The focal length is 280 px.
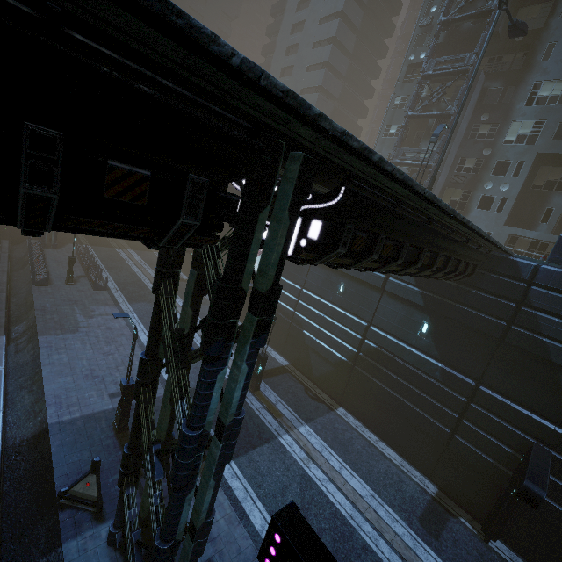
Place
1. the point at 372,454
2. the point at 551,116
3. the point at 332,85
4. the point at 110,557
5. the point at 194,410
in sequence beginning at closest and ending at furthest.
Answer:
1. the point at 194,410
2. the point at 110,557
3. the point at 372,454
4. the point at 551,116
5. the point at 332,85

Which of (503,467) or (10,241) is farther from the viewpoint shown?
(10,241)

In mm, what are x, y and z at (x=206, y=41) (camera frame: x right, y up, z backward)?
(-521, 1679, -1972)

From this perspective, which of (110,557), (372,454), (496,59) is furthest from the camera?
(496,59)

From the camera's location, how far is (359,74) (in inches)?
1679

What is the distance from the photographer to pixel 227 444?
6.14m

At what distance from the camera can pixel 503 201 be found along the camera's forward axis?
79.6 feet

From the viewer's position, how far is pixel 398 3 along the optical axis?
42.5 m

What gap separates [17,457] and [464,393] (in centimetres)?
1953

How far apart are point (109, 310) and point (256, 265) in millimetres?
12326

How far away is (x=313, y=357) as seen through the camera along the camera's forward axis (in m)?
20.6

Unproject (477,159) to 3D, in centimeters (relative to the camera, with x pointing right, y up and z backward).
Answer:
(1793, 1111, -2567)

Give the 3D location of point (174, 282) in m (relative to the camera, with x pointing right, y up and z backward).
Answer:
(-2.57, -0.03, -6.76)

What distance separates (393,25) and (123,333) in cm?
5704

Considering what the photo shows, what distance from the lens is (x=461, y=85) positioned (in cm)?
2544

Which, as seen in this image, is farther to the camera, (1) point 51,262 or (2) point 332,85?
(2) point 332,85

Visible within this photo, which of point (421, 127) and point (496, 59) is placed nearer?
point (496, 59)

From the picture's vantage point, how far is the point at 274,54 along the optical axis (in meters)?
46.2

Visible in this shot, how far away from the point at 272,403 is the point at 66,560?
34.9 feet

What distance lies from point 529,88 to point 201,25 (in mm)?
33083

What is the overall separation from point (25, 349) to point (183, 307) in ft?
51.9

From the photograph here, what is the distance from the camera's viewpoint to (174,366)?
5.86 meters

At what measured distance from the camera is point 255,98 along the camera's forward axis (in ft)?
9.69
